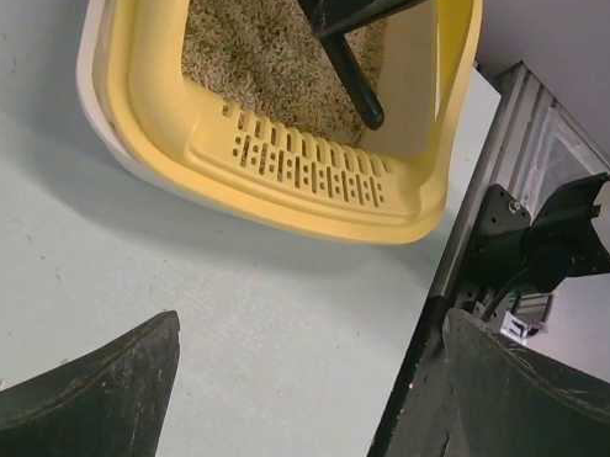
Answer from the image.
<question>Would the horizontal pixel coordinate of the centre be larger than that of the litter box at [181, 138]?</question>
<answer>yes</answer>
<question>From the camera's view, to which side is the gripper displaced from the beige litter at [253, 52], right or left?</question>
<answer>right</answer>
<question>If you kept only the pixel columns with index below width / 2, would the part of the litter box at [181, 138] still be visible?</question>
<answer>yes</answer>
